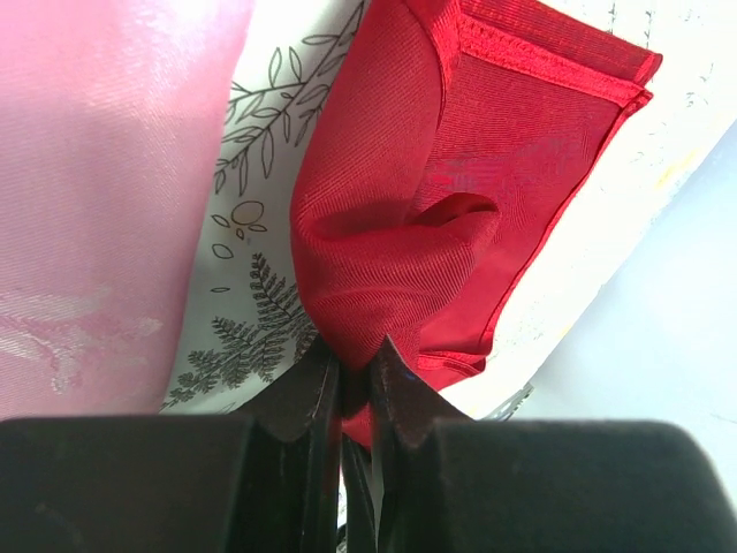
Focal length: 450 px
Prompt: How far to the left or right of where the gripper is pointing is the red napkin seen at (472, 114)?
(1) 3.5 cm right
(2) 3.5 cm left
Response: 1

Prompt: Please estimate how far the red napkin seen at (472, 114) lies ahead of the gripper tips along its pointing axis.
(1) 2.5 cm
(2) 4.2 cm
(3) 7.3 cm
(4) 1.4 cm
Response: 2

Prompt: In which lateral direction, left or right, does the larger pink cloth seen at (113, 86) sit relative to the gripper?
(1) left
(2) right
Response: 1

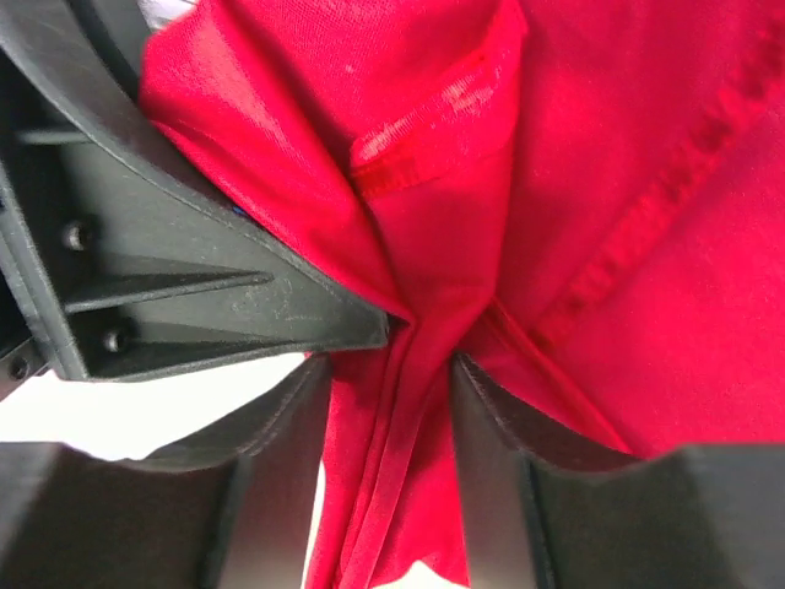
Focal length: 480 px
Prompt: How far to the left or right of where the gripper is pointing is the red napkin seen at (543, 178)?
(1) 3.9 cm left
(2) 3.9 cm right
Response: 2

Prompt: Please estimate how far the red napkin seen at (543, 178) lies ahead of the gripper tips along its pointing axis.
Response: 1.8 cm

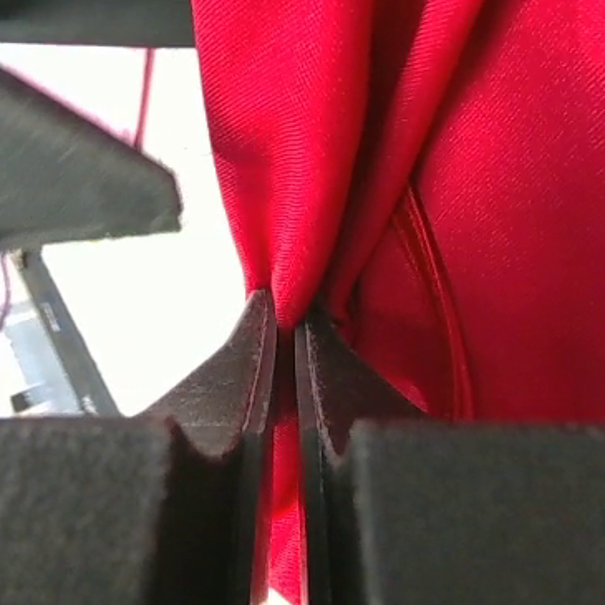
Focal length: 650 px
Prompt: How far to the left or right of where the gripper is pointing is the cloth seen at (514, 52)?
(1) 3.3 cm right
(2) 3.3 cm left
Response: 1

